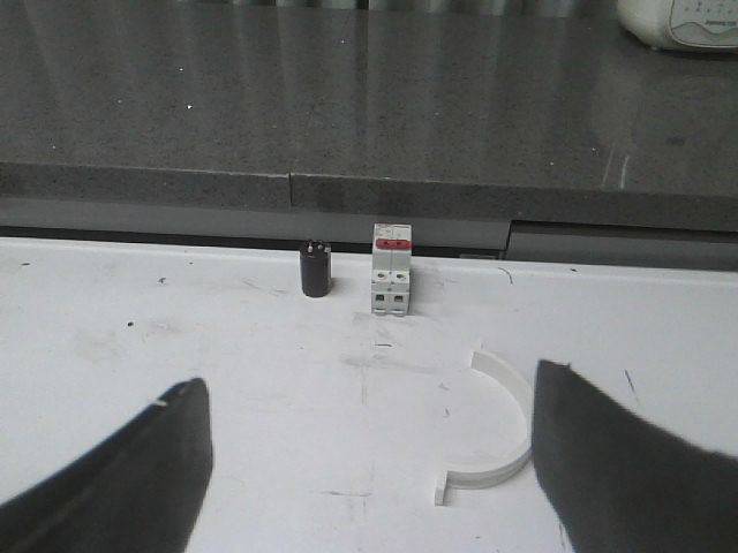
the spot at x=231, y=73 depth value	0.768 m
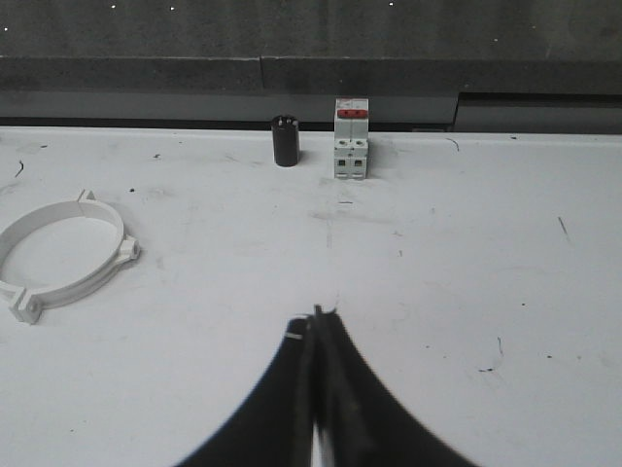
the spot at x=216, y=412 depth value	0.340 m
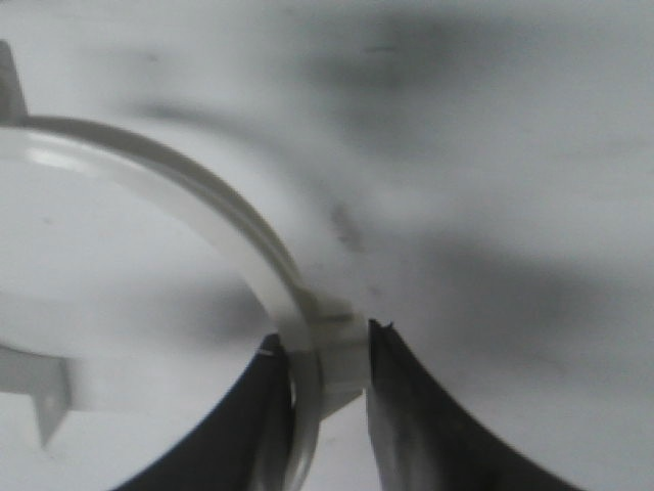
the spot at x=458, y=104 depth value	0.152 m
